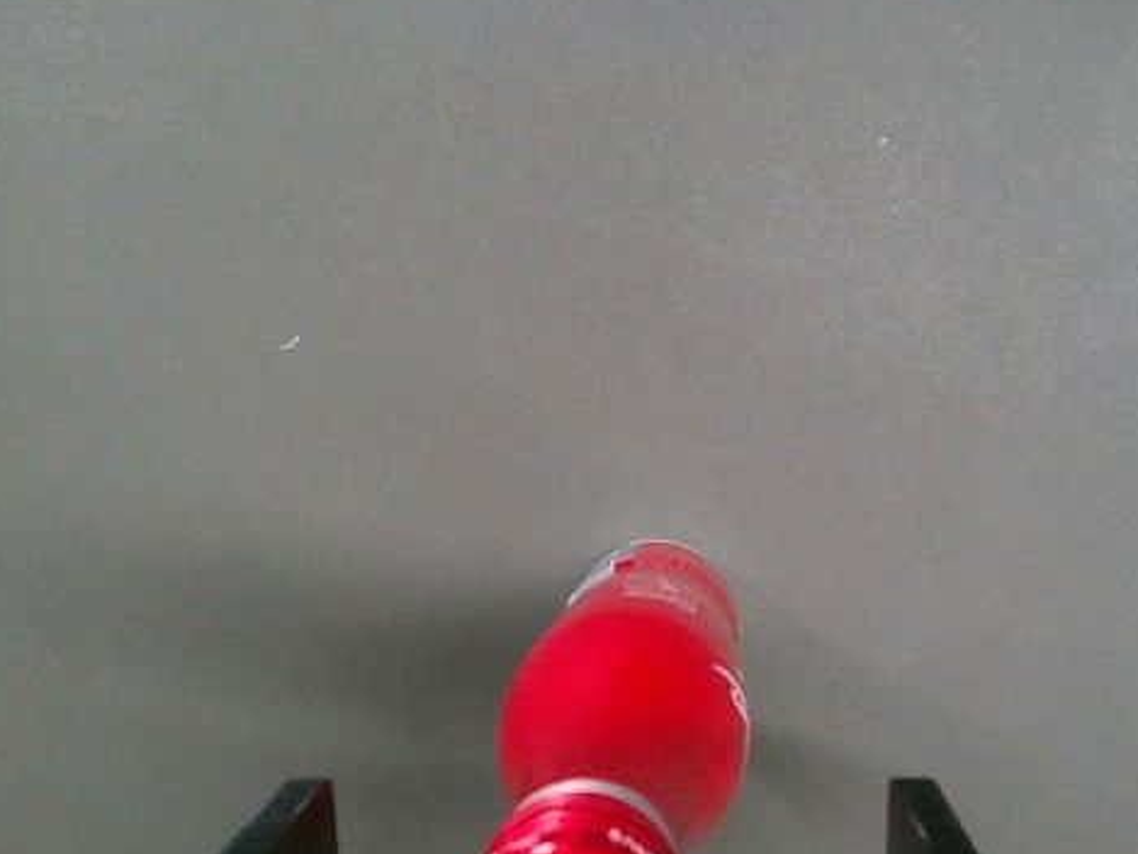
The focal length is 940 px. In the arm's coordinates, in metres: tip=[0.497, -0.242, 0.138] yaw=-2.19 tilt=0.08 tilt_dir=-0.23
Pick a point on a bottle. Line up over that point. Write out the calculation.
Bottle: pixel (621, 716)
Going straight down, the gripper lands at: (601, 795)
Offset right in the picture ≈ 0.004 m
Offset up in the picture ≈ 0.017 m
Picture right, in the arm's axes = (cos(yaw), sin(yaw)) = (cos(-2.19), sin(-2.19)) = (-0.580, -0.814)
Picture up, in the arm's axes = (-sin(yaw), cos(yaw)) = (0.814, -0.580)
Move = offset right · picture right + offset up · picture up = 0.004 · (-0.580, -0.814) + 0.017 · (0.814, -0.580) = (0.012, -0.013) m
New position = tip + move = (0.497, -0.242) + (0.012, -0.013) = (0.509, -0.255) m
Length of the move = √(0.012² + (-0.013)²) = 0.018 m
Lined up before the move (within 0.02 m)? 0.018 < 0.02, so yes
